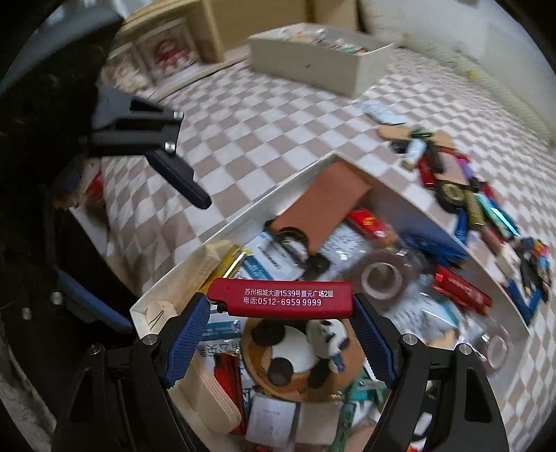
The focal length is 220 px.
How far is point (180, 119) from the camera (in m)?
0.123
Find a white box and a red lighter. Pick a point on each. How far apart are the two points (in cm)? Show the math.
White box: pixel (346, 74), depth ≈ 33.1 cm
Red lighter: pixel (257, 298), depth ≈ 10.8 cm
Difference across the image ≈ 39.9 cm
Depth difference = 33.1 - 10.8 = 22.3 cm
Straight-line distance = √(difference across the image² + depth difference²) = √(39.9² + 22.3²) = 45.7 cm
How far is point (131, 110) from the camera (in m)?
0.101
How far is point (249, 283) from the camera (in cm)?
11.2
